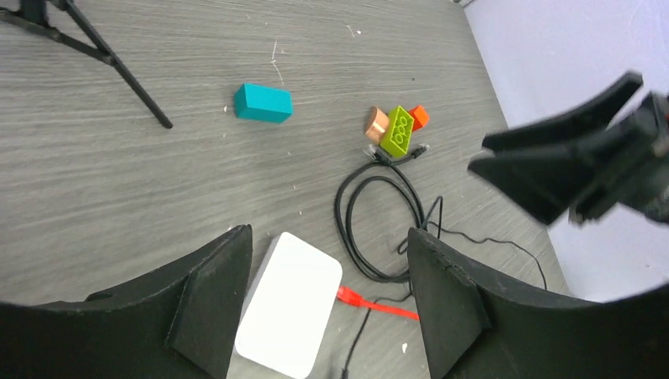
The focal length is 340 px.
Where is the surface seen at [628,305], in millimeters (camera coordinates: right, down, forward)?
(36, 14, 41)

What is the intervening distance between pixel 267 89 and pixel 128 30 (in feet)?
0.403

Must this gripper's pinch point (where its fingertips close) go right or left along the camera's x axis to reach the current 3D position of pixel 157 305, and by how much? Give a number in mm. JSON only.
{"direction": "left", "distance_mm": 34}

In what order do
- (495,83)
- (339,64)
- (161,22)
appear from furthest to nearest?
1. (495,83)
2. (339,64)
3. (161,22)

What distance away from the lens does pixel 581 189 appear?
241mm

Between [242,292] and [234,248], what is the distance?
21 millimetres

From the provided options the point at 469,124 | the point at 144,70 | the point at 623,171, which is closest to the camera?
the point at 623,171

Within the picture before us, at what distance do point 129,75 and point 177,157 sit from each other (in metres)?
0.069

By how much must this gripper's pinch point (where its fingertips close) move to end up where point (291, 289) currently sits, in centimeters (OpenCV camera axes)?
(-3.3, 6.4, 13.7)

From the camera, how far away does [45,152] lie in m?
0.228

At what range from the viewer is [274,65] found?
0.373 metres

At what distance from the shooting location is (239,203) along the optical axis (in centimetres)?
30.6

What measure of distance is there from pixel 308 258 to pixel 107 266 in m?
0.152

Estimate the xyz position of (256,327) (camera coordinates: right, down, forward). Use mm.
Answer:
(-60, 104, 261)

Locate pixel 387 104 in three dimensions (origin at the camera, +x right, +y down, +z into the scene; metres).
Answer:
(0.076, -0.124, 0.483)

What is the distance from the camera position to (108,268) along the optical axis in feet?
0.767

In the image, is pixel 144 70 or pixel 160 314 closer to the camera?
pixel 160 314

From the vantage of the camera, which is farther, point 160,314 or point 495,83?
point 495,83

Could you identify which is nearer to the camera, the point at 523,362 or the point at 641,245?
the point at 523,362

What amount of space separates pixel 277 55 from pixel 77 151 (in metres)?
0.220

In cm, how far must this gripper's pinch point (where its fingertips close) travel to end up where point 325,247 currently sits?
20.7

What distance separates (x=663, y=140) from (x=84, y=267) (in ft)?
1.218

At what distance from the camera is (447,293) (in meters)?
0.096

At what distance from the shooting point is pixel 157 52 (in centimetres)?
29.4

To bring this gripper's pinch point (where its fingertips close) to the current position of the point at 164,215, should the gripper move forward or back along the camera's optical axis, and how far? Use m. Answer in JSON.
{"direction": "forward", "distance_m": 0.115}

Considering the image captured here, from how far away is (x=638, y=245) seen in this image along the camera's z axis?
645 millimetres

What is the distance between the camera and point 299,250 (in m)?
0.302
